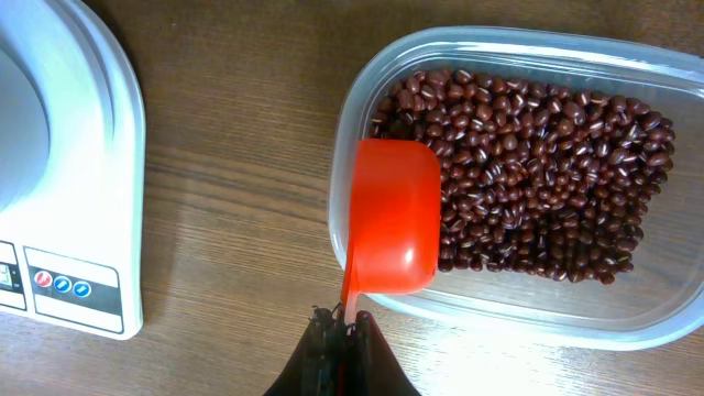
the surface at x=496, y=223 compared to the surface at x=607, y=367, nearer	The surface at x=496, y=223
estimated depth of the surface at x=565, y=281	21.5 cm
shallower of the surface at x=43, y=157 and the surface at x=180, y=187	The surface at x=43, y=157
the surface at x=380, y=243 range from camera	11.0 cm
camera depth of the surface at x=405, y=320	23.6 cm
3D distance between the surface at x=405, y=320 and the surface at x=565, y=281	10.2 cm
